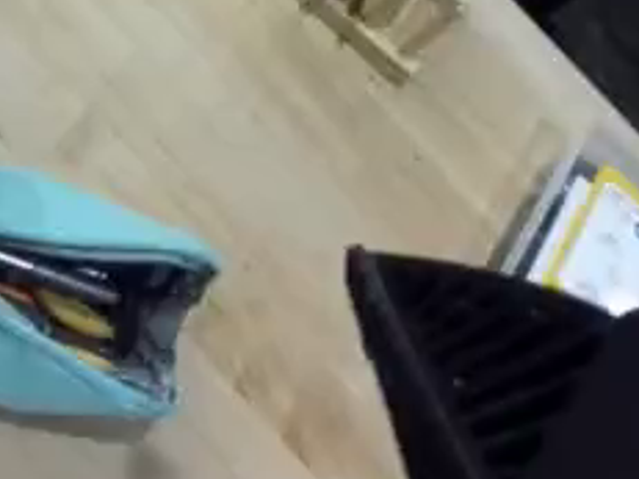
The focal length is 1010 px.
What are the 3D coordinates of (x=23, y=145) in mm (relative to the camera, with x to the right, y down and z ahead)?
(-146, -46, 485)

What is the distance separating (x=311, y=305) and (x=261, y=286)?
29 mm

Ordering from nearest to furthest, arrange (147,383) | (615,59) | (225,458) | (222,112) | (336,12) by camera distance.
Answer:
(147,383), (225,458), (222,112), (336,12), (615,59)

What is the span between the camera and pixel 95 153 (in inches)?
19.78

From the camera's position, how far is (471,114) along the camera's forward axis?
623 millimetres

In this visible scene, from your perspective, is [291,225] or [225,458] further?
[291,225]

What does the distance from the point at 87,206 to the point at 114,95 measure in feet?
0.38

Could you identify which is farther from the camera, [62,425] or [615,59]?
[615,59]

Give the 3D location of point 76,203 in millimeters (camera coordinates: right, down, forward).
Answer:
(-101, -15, 415)

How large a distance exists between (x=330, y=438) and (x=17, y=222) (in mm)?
211

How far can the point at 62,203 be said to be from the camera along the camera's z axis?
412 millimetres

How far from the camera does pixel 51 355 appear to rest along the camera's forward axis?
390 millimetres

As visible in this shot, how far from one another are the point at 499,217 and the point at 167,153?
20.2 centimetres

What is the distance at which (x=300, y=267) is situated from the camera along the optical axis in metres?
0.54

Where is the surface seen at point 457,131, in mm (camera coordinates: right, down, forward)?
(78, -63, 615)

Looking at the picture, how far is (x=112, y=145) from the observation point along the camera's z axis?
1.669 feet

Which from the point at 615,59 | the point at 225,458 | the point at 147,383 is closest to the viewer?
the point at 147,383

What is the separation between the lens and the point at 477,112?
625 millimetres

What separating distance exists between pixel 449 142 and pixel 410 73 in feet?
0.16

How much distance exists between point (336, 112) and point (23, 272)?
0.735 feet

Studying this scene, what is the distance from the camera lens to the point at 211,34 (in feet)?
1.82

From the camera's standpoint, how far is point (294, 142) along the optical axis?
0.56m

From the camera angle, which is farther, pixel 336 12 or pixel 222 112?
pixel 336 12
